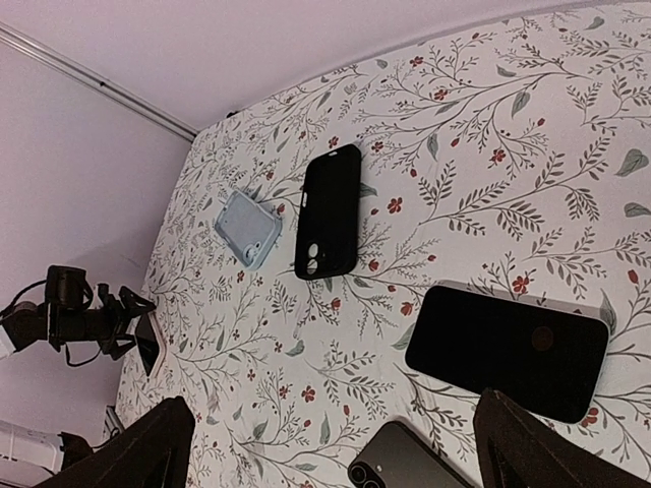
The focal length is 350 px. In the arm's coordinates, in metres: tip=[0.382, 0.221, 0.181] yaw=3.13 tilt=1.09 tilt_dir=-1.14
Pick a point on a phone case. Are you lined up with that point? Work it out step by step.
Phone case: pixel (327, 234)
Going straight down, the gripper lands at: (487, 401)
Error right in the picture ≈ -0.136 m
Error up in the picture ≈ 0.182 m
Picture right, in the arm's axes = (cos(yaw), sin(yaw)) = (cos(3.13), sin(3.13)) = (-1.000, 0.012)
Picture up, in the arm's axes = (-sin(yaw), cos(yaw)) = (-0.012, -1.000)
Move = error right × picture right + error up × picture up = -0.136 × (-1.000, 0.012) + 0.182 × (-0.012, -1.000) = (0.134, -0.184) m
New position = tip + move = (0.382, 0.221) + (0.134, -0.184) = (0.516, 0.037) m
Distance to move = √(0.134² + (-0.184)²) = 0.228 m
Lined up (within 0.02 m)? 0.228 ≥ 0.02, so no
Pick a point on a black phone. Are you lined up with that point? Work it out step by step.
Black phone: pixel (475, 341)
Going straight down, the gripper lands at: (487, 401)
Error right in the picture ≈ -0.001 m
Error up in the picture ≈ 0.044 m
Picture right, in the arm's axes = (cos(yaw), sin(yaw)) = (cos(3.13), sin(3.13)) = (-1.000, 0.012)
Picture up, in the arm's axes = (-sin(yaw), cos(yaw)) = (-0.012, -1.000)
Move = error right × picture right + error up × picture up = -0.001 × (-1.000, 0.012) + 0.044 × (-0.012, -1.000) = (0.000, -0.044) m
New position = tip + move = (0.382, 0.221) + (0.000, -0.044) = (0.382, 0.177) m
Distance to move = √(0.000² + (-0.044)²) = 0.044 m
Lined up (within 0.02 m)? 0.044 ≥ 0.02, so no
